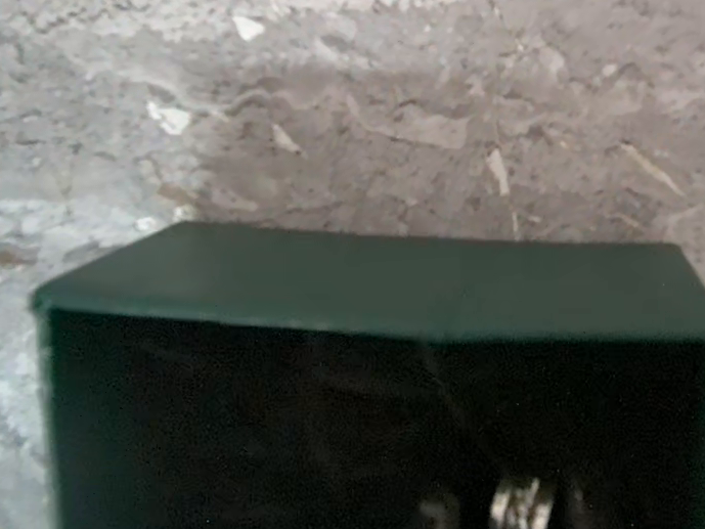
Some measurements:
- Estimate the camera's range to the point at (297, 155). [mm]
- Roughly 117 mm
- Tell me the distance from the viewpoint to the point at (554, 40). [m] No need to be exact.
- Roughly 0.10 m
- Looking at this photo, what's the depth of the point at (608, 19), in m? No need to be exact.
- Roughly 0.09 m
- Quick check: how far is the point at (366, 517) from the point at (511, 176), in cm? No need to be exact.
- Roughly 6 cm
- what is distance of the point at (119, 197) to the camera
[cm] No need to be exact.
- Roughly 13 cm
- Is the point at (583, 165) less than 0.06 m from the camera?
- No
